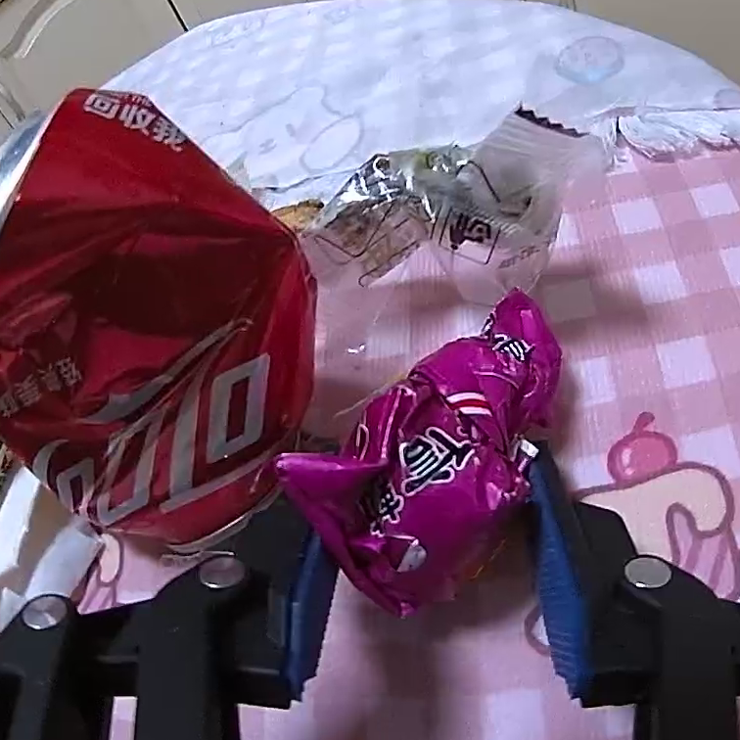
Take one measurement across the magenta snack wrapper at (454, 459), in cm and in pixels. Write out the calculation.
Physical span ≈ 3.2 cm
Edges: (398, 382), (503, 526)
Apparent span = √((503 - 398)² + (526 - 382)²) = 178 px
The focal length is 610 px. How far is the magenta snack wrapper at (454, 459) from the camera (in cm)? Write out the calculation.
Depth = focal length × physical span / apparent span = 610 × 3.2 / 178 = 11.0 cm
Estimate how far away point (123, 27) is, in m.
1.02
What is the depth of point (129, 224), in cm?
9.6
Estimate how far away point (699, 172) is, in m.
0.17
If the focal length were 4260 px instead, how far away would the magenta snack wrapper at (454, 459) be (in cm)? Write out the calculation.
Depth = focal length × physical span / apparent span = 4260 × 3.2 / 178 = 76.6 cm
